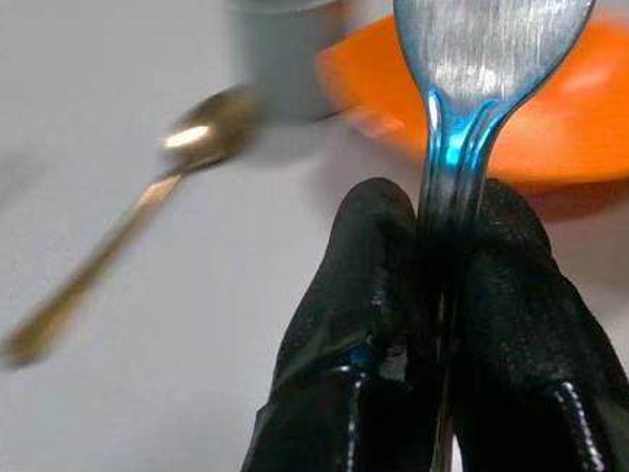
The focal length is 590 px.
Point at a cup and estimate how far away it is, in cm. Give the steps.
Pixel: (287, 28)
Endpoints: (238, 37), (342, 37)
Apparent size = 342 - 238 = 104 px
Actual size ≈ 6.1 cm
Distance from the camera = focal length · actual size / apparent size = 590 · 6.1 / 104 = 34.6 cm
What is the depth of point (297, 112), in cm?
35.8
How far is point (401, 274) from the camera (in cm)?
7.0
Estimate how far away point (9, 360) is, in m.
0.241
